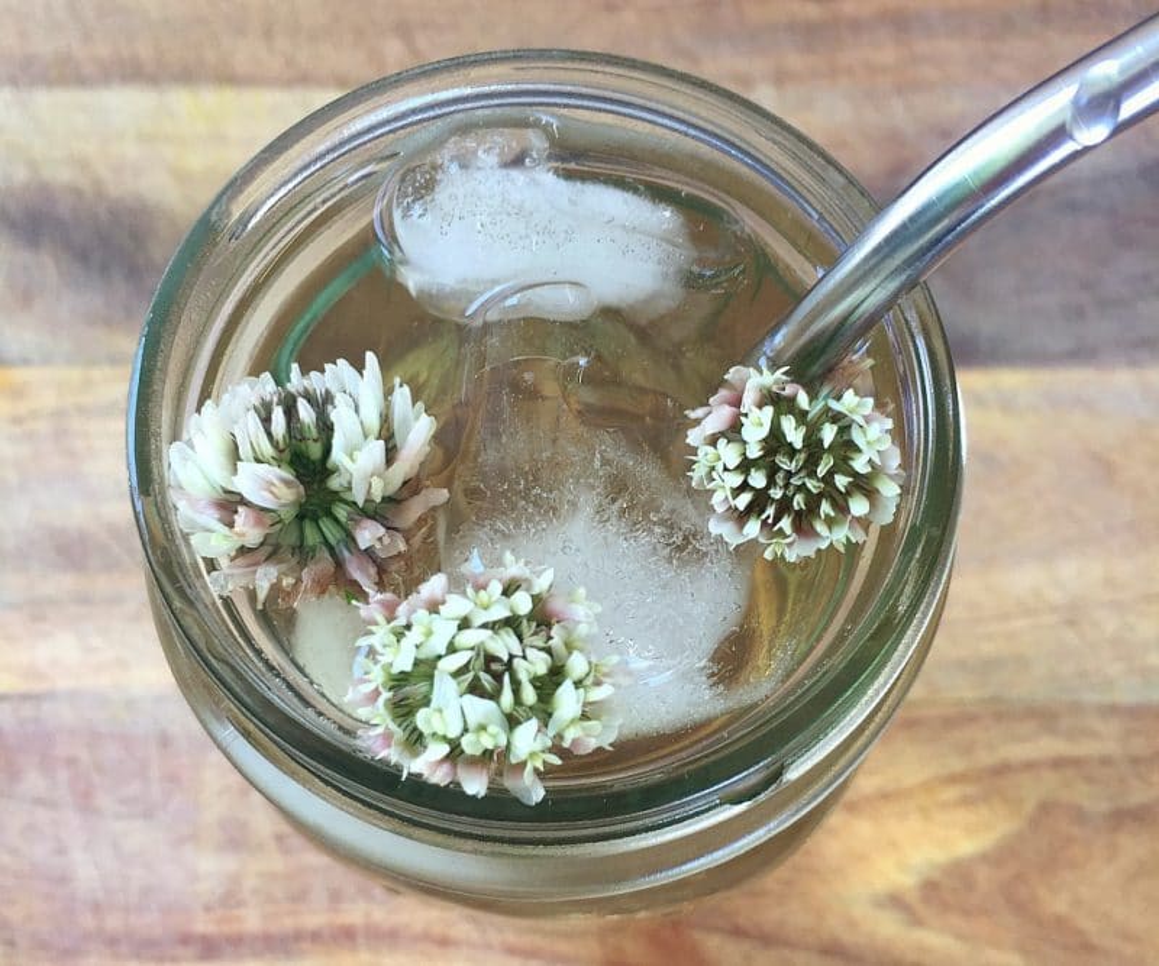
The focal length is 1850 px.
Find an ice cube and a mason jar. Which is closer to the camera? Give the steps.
Ice cube: pixel (526, 235), depth ≈ 18.0 cm
Mason jar: pixel (661, 792), depth ≈ 15.3 cm
Compare the depths: 15.3 < 18.0
Closer: mason jar
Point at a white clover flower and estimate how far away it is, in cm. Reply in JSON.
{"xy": [303, 480], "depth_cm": 15.2}
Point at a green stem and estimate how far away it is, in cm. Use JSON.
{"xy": [323, 307], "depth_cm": 18.3}
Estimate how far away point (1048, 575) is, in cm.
20.6
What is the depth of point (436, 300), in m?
0.182
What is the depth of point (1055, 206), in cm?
21.3
